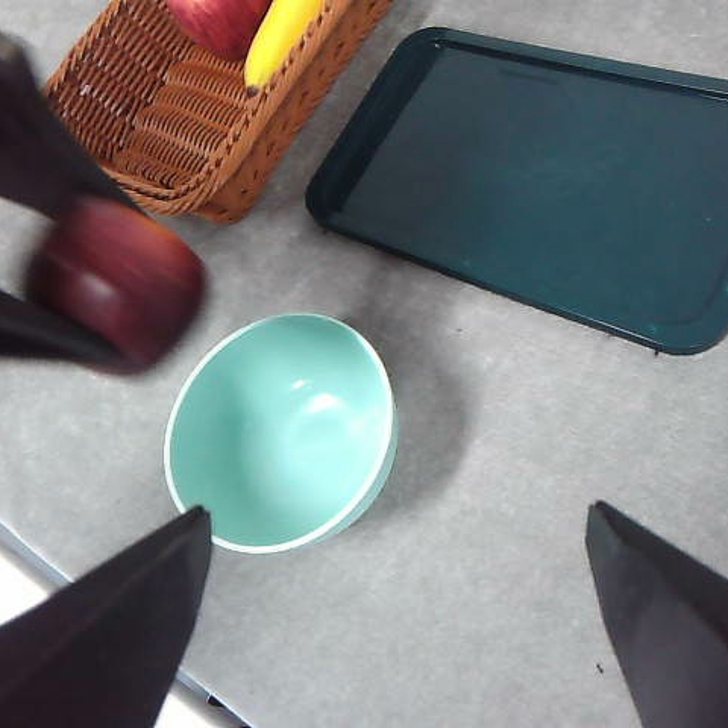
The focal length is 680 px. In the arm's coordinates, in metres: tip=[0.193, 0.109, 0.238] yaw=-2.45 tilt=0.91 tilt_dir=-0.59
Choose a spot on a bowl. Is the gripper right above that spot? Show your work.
Bowl: pixel (282, 429)
Going straight down, the gripper lands at: (562, 646)
Error right in the picture ≈ -0.137 m
Error up in the picture ≈ 0.111 m
Picture right, in the arm's axes = (cos(yaw), sin(yaw)) = (cos(-2.45), sin(-2.45)) = (-0.770, -0.638)
Picture up, in the arm's axes = (-sin(yaw), cos(yaw)) = (0.638, -0.770)
Move = error right * picture right + error up * picture up = -0.137 * (-0.770, -0.638) + 0.111 * (0.638, -0.770) = (0.176, 0.002) m
Target = tip + move = (0.193, 0.109) + (0.176, 0.002) = (0.369, 0.111) m
Length of the move = sqrt(0.176^2 + 0.002^2) = 0.176 m
Lined up (within 0.02 m)? 0.176 >= 0.02, so no
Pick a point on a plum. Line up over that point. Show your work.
Plum: pixel (123, 288)
Going straight down, the gripper lands at: (562, 646)
Error right in the picture ≈ -0.094 m
Error up in the picture ≈ 0.083 m
Picture right, in the arm's axes = (cos(yaw), sin(yaw)) = (cos(-2.45), sin(-2.45)) = (-0.770, -0.638)
Picture up, in the arm's axes = (-sin(yaw), cos(yaw)) = (0.638, -0.770)
Move = error right * picture right + error up * picture up = -0.094 * (-0.770, -0.638) + 0.083 * (0.638, -0.770) = (0.125, -0.004) m
Target = tip + move = (0.193, 0.109) + (0.125, -0.004) = (0.318, 0.105) m
Length of the move = sqrt(0.125^2 + (-0.004)^2) = 0.125 m
Already lined up (within 0.02 m)? 0.125 >= 0.02, so no
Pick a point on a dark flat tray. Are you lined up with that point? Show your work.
Dark flat tray: pixel (571, 184)
Going straight down, the gripper lands at: (562, 646)
Error right in the picture ≈ 0.033 m
Error up in the picture ≈ 0.243 m
Picture right, in the arm's axes = (cos(yaw), sin(yaw)) = (cos(-2.45), sin(-2.45)) = (-0.770, -0.638)
Picture up, in the arm's axes = (-sin(yaw), cos(yaw)) = (0.638, -0.770)
Move = error right * picture right + error up * picture up = 0.033 * (-0.770, -0.638) + 0.243 * (0.638, -0.770) = (0.130, -0.208) m
Target = tip + move = (0.193, 0.109) + (0.130, -0.208) = (0.323, -0.099) m
Length of the move = sqrt(0.130^2 + (-0.208)^2) = 0.245 m
Lined up (within 0.02 m)? 0.245 >= 0.02, so no
